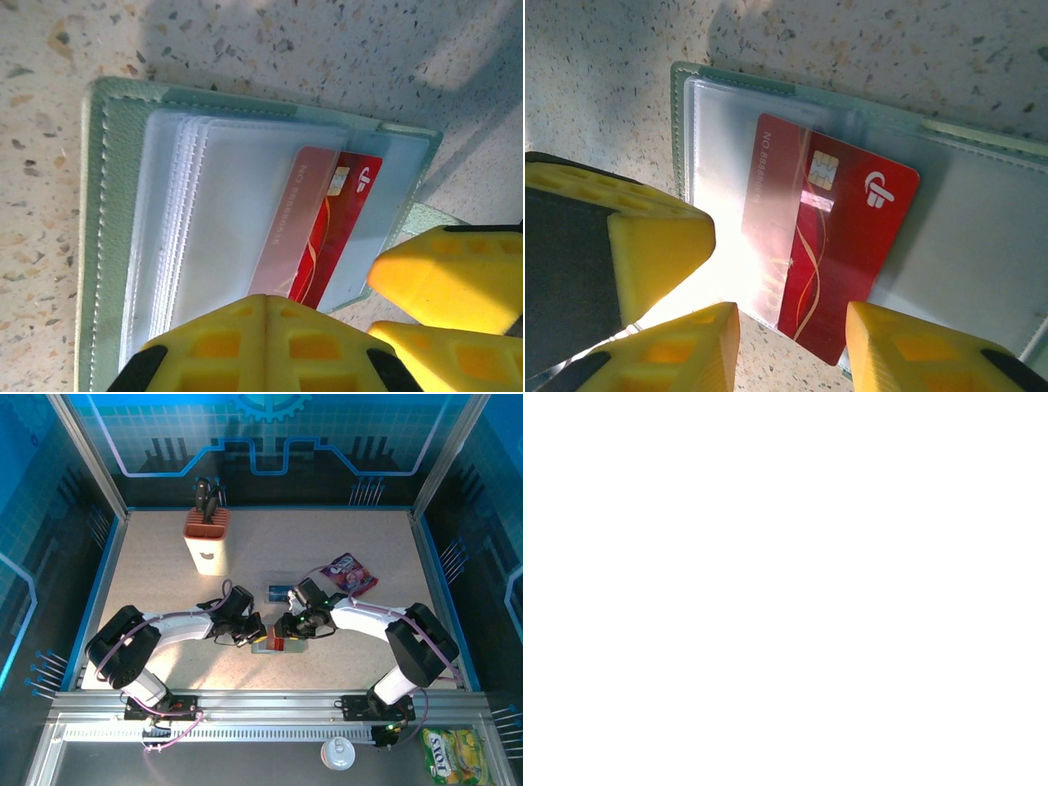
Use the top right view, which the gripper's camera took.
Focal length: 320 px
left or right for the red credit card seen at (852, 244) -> right
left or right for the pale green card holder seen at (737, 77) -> left
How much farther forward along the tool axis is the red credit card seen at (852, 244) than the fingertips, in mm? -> about 16 mm
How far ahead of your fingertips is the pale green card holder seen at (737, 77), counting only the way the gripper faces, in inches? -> about 2.4 in
